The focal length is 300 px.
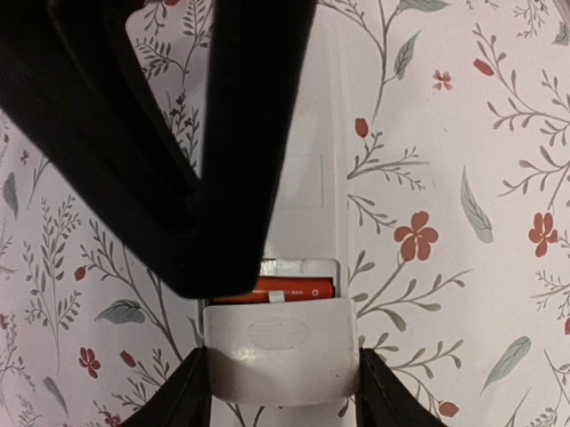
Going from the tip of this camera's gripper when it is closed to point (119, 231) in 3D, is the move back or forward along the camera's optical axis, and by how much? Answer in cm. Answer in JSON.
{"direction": "back", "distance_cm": 5.3}

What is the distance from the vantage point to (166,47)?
0.14 m

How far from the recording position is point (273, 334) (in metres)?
0.09

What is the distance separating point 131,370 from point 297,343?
92 millimetres

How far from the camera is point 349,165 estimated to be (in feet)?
0.38

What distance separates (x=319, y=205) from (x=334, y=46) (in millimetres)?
75

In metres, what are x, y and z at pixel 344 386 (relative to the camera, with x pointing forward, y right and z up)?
(0.081, 0.019, -0.054)

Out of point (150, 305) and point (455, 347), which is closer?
point (455, 347)

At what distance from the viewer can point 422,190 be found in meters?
0.11

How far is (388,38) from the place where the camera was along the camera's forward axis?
0.12 meters

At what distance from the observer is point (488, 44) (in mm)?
110

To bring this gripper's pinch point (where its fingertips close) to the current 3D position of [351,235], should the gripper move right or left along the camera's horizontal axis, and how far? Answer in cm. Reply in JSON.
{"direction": "right", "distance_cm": 2.6}

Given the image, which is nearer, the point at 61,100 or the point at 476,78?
the point at 61,100

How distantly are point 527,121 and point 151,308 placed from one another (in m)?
0.19

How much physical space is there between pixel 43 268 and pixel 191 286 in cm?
15.1

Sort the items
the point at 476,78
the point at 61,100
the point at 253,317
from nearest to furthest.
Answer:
the point at 61,100, the point at 253,317, the point at 476,78

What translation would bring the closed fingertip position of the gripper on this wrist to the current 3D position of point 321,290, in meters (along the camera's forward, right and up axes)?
(0.002, 0.012, 0.026)

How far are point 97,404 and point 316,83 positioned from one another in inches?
7.52

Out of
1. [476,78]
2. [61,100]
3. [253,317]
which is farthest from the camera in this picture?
[476,78]

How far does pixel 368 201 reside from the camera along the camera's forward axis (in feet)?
0.37

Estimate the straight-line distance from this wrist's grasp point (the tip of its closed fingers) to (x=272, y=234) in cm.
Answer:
4.5

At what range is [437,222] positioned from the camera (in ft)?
0.35

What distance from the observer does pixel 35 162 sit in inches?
5.63

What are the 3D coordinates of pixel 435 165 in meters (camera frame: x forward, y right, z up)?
(0.110, 0.061, 0.017)

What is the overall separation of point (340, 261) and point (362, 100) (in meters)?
0.07

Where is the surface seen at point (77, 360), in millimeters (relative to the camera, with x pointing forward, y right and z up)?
(125, -111, -83)
